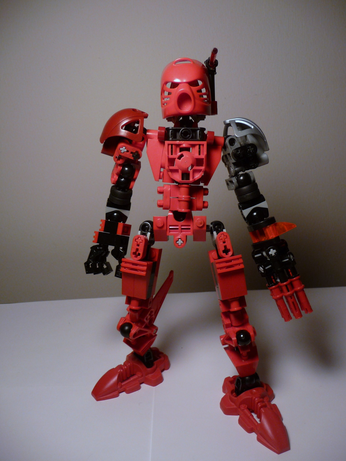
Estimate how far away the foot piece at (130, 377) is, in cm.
26.5
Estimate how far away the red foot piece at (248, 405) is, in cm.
22.6
